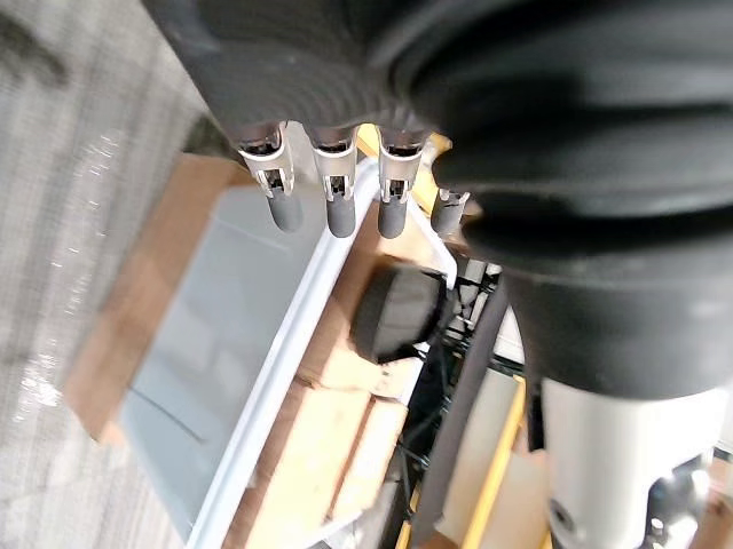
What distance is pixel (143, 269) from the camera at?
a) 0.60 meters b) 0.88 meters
a) 0.60 meters

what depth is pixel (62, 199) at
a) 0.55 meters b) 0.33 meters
a) 0.55 meters

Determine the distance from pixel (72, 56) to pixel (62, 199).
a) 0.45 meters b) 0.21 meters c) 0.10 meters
b) 0.21 meters

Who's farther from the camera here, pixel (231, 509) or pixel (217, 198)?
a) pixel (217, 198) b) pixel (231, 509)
a) pixel (217, 198)

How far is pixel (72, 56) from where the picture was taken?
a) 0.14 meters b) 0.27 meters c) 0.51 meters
c) 0.51 meters

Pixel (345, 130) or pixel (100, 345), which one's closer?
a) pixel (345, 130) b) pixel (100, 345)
a) pixel (345, 130)

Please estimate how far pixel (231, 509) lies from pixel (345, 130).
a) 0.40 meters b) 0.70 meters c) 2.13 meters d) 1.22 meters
a) 0.40 meters

